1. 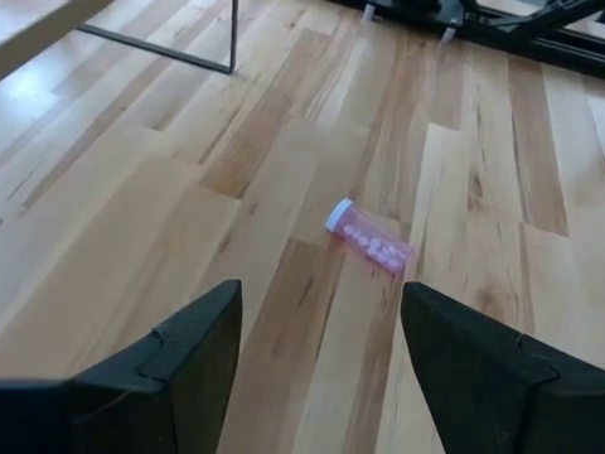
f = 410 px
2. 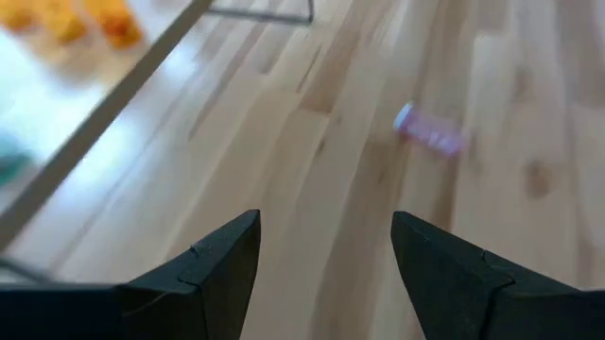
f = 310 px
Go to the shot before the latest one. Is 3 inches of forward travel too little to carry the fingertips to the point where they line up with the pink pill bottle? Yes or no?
yes
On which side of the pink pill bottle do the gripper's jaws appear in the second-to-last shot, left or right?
left
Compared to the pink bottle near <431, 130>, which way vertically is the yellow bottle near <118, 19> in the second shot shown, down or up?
up
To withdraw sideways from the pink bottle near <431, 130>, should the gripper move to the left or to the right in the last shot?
left
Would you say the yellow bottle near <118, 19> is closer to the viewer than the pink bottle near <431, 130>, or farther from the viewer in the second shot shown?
closer
